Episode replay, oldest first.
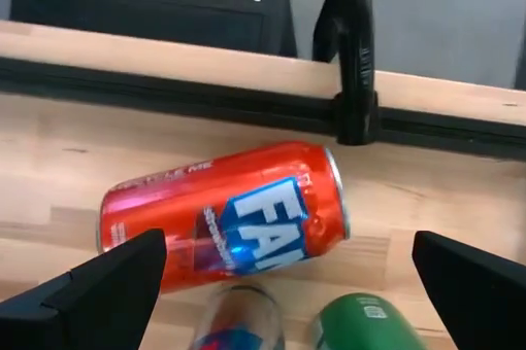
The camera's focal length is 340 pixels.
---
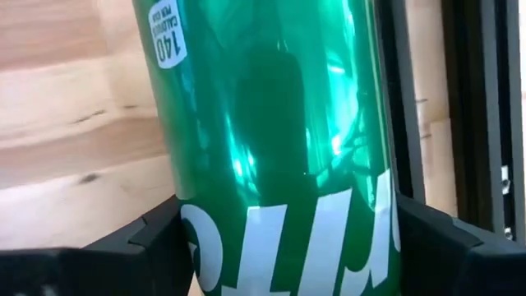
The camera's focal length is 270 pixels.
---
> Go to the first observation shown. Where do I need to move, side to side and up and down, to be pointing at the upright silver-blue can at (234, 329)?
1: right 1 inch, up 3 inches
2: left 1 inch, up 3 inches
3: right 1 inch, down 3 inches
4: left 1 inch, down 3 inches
4: left 1 inch, down 3 inches
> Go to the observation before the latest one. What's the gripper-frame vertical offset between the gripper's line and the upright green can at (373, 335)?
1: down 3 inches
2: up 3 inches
1: down 3 inches
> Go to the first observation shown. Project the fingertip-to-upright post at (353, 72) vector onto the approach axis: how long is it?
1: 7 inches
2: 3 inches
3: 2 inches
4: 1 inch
2: 3 inches
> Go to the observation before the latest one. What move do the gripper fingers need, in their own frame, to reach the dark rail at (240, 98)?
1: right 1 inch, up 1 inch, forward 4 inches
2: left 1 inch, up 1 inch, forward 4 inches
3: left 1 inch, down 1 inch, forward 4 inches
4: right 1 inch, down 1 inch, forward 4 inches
2: left 1 inch, up 1 inch, forward 4 inches
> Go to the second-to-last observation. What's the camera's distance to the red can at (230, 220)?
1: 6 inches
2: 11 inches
1: 6 inches
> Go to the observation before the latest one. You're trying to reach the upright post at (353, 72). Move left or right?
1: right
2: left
1: right
